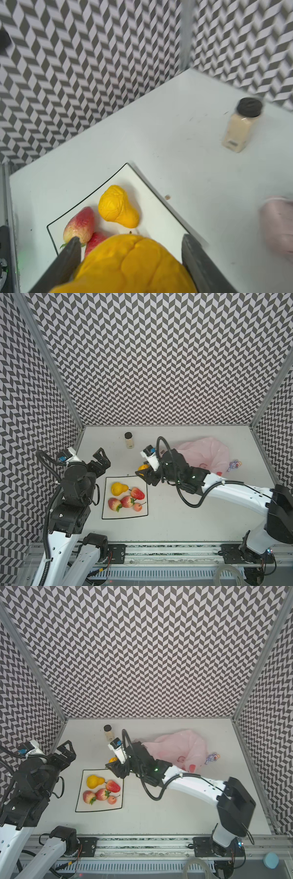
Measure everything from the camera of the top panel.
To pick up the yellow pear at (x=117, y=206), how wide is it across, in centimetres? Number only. 5.5
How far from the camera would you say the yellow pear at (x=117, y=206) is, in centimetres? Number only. 29.1
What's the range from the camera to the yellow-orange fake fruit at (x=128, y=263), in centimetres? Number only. 7.1
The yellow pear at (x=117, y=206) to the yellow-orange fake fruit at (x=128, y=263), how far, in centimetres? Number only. 22.5
